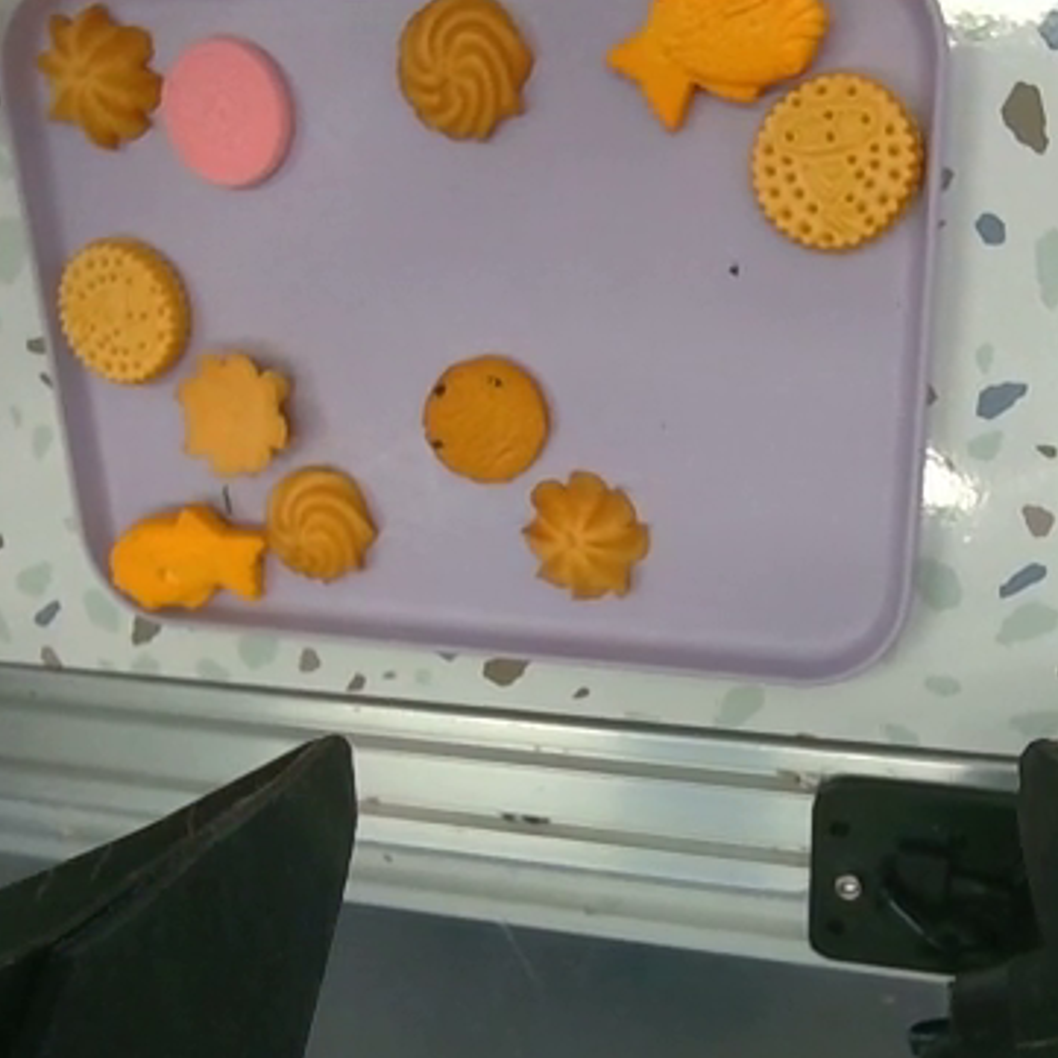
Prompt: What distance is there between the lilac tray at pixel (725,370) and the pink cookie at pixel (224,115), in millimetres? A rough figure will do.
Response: 181

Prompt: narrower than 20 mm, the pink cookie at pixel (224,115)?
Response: no

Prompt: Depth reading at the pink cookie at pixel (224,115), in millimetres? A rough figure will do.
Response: 366

